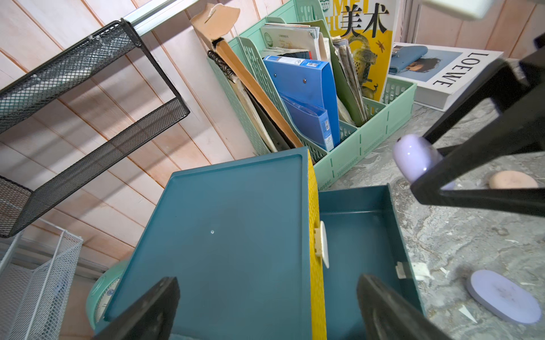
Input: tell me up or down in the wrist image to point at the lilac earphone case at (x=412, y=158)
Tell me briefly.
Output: Up in the wrist-cam view.
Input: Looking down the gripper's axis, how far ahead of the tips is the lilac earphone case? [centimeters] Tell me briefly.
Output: Roughly 5.5 cm ahead of the tips.
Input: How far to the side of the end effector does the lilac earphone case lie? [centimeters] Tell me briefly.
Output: 9.7 cm to the right, more or less.
